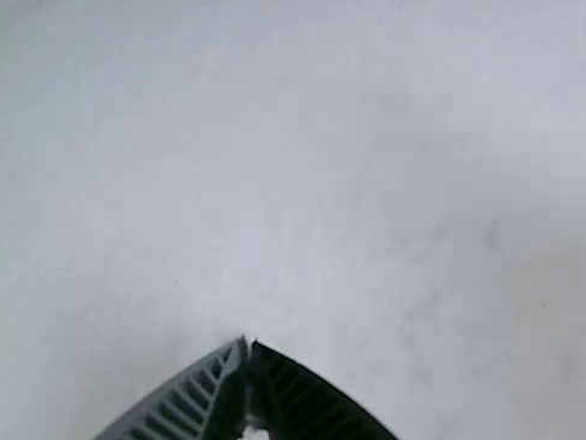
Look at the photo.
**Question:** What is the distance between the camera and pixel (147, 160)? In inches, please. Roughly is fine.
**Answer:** 10 in

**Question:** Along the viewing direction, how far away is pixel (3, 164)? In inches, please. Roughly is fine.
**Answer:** 10 in

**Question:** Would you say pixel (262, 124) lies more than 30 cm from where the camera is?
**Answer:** no

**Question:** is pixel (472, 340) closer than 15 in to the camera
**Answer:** yes

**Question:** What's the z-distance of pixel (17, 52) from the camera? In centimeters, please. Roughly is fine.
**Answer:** 30 cm

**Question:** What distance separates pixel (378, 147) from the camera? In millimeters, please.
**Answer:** 231 mm

